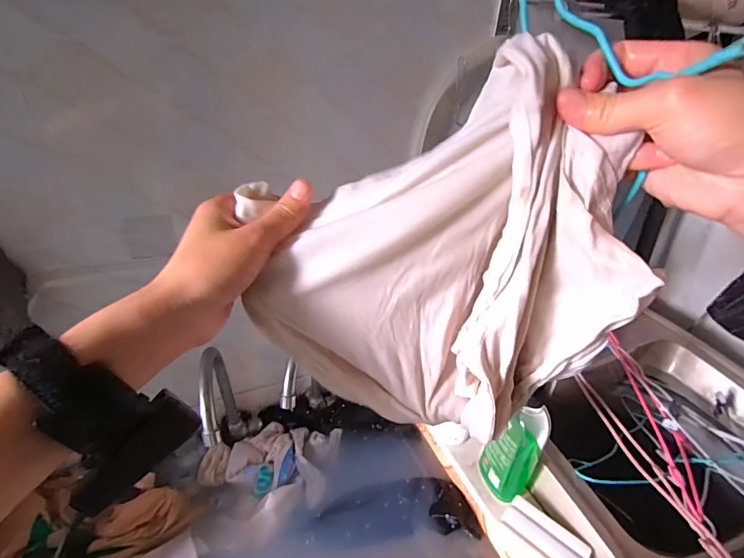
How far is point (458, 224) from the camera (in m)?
0.231
